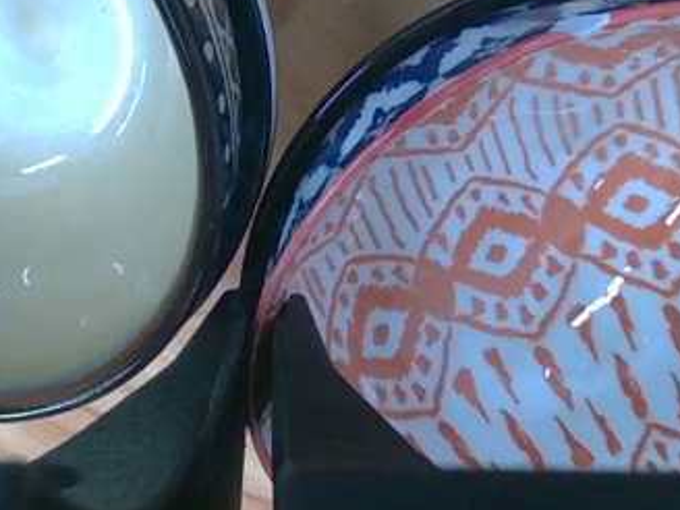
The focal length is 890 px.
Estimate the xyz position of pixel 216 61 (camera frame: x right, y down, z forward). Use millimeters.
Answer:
(-16, -26, 116)

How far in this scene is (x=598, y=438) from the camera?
0.170 meters

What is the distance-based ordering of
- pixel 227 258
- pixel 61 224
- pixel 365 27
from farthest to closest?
pixel 365 27, pixel 61 224, pixel 227 258

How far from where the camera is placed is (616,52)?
0.149 meters

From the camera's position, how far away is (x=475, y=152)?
0.159 meters

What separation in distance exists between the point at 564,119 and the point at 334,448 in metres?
0.090

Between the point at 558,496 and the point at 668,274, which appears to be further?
the point at 668,274

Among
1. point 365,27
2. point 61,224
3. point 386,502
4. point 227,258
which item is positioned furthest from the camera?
point 365,27

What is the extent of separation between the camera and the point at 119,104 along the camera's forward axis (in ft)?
0.535

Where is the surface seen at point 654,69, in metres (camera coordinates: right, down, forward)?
(0.052, -0.031, 0.149)

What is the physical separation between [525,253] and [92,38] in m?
0.090

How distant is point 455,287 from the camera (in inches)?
6.61

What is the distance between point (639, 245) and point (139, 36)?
0.098 m

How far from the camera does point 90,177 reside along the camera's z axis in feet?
0.540

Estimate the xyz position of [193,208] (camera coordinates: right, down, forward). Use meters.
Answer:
(-0.021, -0.007, 0.128)

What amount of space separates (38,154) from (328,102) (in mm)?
68

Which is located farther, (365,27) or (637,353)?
(365,27)

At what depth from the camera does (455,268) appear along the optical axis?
16.7cm

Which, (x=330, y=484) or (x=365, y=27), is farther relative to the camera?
(x=365, y=27)

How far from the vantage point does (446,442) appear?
0.557 feet

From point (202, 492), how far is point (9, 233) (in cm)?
10.8

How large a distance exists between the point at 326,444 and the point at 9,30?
0.118 metres

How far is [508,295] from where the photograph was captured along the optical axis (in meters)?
0.168
